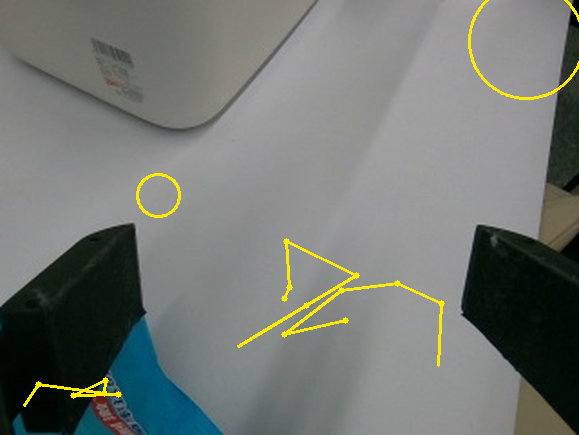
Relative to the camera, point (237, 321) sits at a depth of 19.4cm.
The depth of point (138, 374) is 14.2cm.
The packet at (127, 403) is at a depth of 13.2cm.
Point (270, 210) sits 22.7cm from the camera.
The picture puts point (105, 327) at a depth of 7.9cm.
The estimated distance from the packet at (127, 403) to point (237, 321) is 7.0cm.
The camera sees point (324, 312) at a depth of 20.2cm.
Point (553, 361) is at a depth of 7.5cm.
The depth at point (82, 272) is 7.1cm.
